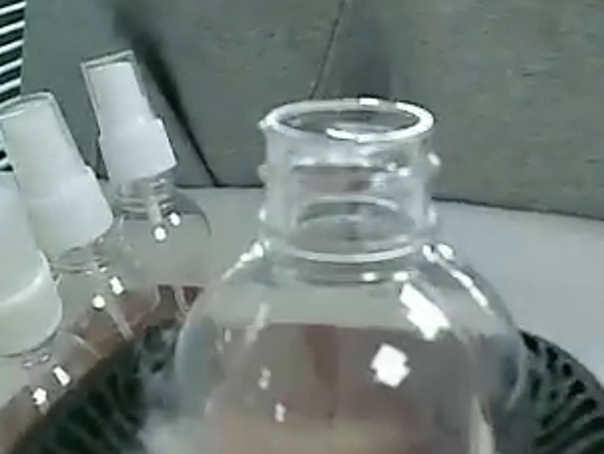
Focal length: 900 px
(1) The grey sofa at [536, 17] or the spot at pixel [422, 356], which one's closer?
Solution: spot at pixel [422, 356]
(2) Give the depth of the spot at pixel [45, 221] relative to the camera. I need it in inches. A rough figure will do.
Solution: 10
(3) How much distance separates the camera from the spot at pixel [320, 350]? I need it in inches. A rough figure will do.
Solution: 4
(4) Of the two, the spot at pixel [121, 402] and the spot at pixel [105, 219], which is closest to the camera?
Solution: spot at pixel [121, 402]
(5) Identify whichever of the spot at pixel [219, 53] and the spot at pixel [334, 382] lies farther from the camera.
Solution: spot at pixel [219, 53]
